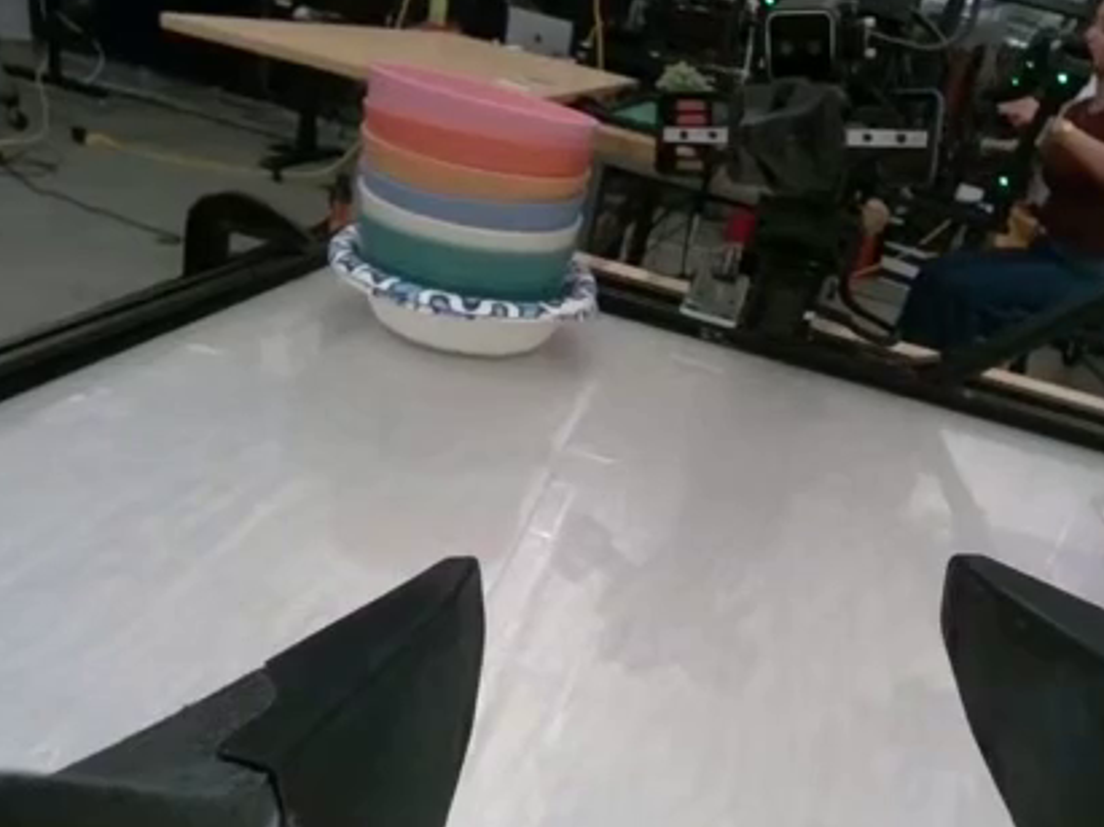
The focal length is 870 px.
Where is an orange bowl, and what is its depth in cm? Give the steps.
Position in the image: (425, 173)
Opposite edges: (364, 150), (576, 197)
Size in pixels = sqrt((576 - 364)^2 + (197 - 150)^2) = 217 px
Real size ≈ 13.5 cm
Depth = focal length * real size / size in pixels = 870 * 13.5 / 217 = 54.1 cm
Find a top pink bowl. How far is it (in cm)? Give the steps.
Position in the image: (444, 100)
Opposite edges: (368, 84), (592, 129)
Size in pixels = sqrt((592 - 368)^2 + (129 - 84)^2) = 228 px
Real size ≈ 14.0 cm
Depth = focal length * real size / size in pixels = 870 * 14.0 / 228 = 53.4 cm
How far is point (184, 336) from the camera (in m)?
0.534
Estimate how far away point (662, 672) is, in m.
0.368
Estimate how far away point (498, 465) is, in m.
0.486
